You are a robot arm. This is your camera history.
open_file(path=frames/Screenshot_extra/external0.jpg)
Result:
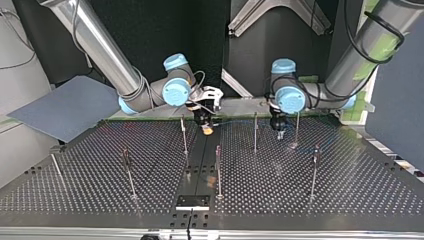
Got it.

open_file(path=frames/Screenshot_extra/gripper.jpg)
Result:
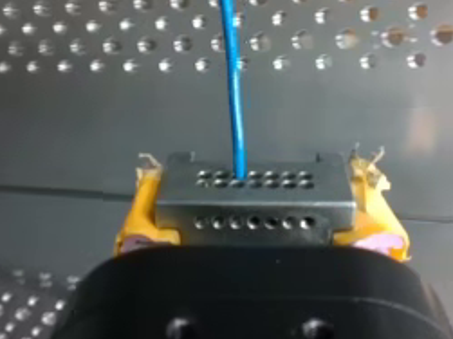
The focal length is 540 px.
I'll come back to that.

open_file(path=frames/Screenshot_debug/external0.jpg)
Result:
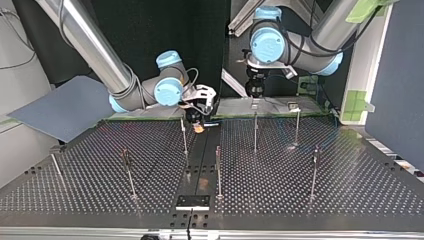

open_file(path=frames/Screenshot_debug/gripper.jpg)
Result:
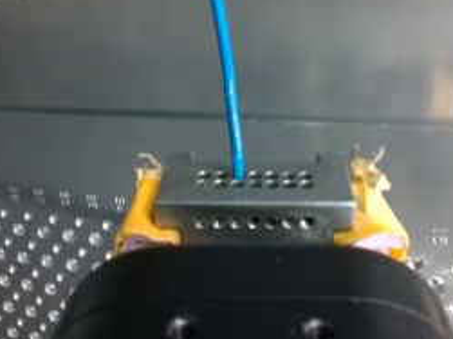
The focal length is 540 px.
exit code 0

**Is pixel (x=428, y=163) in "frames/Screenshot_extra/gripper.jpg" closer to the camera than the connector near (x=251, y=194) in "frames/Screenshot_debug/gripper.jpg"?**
no

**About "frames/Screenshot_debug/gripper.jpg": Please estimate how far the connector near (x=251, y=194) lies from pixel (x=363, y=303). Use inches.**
1.9 inches

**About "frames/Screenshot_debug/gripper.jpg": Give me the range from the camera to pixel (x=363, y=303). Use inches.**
2.9 inches

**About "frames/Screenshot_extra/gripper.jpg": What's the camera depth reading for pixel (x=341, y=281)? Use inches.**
3.1 inches

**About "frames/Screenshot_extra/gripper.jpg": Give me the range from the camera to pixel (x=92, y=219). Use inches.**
12.2 inches

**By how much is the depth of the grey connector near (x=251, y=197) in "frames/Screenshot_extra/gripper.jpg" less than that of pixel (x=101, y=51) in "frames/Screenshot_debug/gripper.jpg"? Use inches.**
7.3 inches

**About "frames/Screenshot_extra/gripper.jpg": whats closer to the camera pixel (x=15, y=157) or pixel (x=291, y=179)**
pixel (x=291, y=179)

